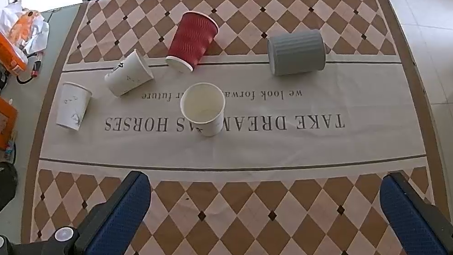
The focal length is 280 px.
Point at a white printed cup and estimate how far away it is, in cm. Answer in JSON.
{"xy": [75, 98], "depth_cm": 48.6}
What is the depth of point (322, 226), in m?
0.44
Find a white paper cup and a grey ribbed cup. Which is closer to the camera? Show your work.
White paper cup: pixel (202, 102), depth ≈ 46.2 cm
Grey ribbed cup: pixel (293, 53), depth ≈ 52.7 cm
Compare the depths: 46.2 < 52.7
Closer: white paper cup
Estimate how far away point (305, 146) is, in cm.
51.6
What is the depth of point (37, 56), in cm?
60.1
